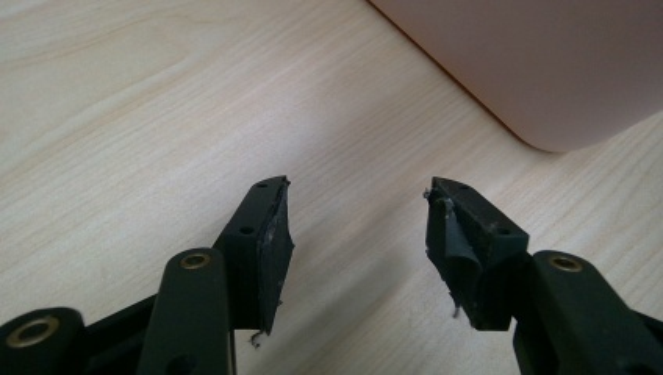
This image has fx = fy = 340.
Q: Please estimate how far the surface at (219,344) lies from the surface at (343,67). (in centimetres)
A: 12.5
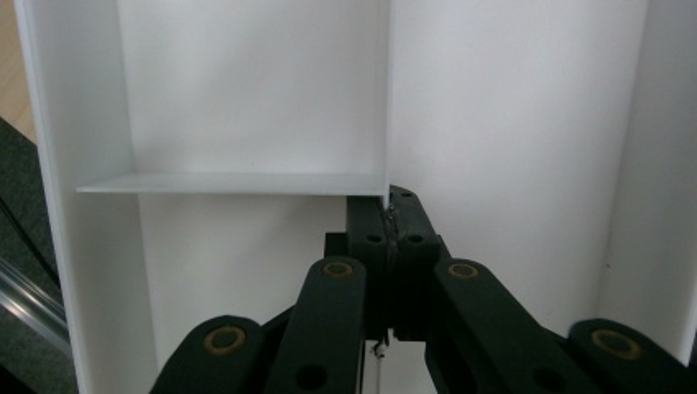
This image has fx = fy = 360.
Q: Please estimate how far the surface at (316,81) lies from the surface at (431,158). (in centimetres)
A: 6.4
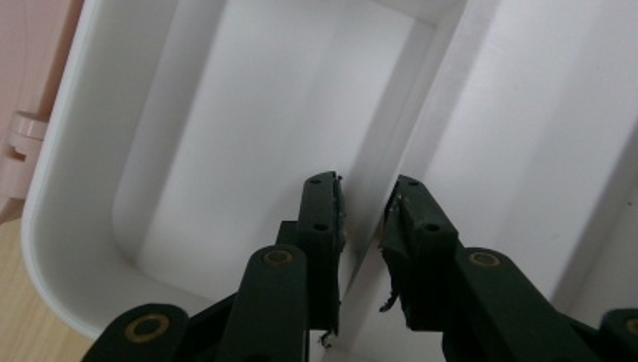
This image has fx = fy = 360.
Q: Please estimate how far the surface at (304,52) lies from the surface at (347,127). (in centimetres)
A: 2.5
